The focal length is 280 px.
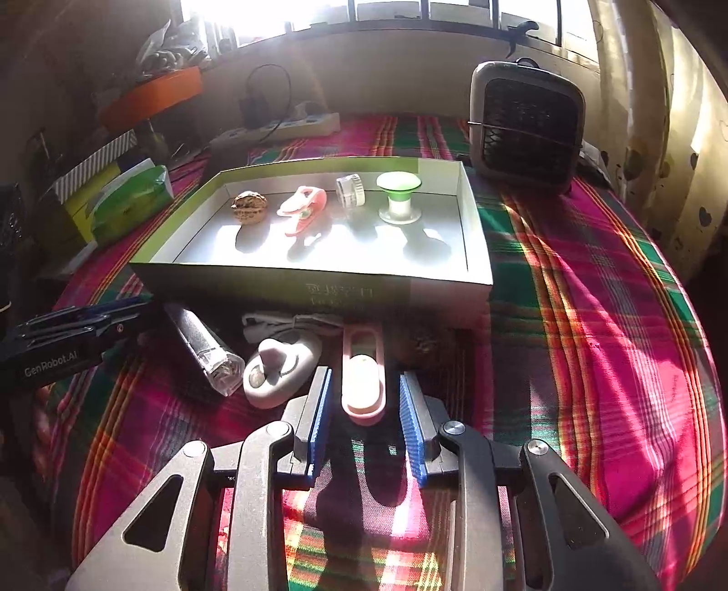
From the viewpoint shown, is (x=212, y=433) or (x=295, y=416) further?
(x=212, y=433)

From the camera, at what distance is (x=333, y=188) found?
24.4cm

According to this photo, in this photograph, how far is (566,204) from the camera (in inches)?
8.83

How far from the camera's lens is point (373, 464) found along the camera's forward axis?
105 mm

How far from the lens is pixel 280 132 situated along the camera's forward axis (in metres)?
0.39

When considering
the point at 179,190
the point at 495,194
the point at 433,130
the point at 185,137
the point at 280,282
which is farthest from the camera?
the point at 185,137

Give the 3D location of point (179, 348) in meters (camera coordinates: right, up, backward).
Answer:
(-0.117, -0.028, -0.151)

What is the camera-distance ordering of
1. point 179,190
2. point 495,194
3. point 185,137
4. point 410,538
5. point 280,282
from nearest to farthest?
point 410,538 < point 280,282 < point 495,194 < point 179,190 < point 185,137

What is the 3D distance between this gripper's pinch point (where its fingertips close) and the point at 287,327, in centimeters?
4.8

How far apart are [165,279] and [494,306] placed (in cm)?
21.5

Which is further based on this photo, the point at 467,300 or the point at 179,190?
the point at 179,190

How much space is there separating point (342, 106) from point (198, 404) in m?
0.58

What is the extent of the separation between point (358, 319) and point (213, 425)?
0.311 ft

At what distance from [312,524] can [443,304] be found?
0.377ft

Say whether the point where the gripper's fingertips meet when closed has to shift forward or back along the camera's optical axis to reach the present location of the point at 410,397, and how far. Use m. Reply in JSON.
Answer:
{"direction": "back", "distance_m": 0.034}

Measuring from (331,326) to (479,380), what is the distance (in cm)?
7.9

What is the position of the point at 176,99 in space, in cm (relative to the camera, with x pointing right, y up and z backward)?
(-38.6, 42.6, -36.4)

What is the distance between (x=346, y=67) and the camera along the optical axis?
1.338ft

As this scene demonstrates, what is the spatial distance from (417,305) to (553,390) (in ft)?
0.28

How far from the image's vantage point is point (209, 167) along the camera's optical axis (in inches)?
13.52

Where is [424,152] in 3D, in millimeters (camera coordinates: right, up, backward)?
(80, 195, -314)

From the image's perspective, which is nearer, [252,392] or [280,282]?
[252,392]

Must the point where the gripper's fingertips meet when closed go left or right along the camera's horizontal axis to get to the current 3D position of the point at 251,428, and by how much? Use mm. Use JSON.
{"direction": "left", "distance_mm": 54}

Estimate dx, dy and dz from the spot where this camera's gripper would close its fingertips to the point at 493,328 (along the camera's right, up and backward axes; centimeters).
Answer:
(7.1, 2.4, -1.3)

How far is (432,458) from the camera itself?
0.07 m

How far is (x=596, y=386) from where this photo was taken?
0.360ft

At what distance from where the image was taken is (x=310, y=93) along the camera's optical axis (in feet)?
1.50
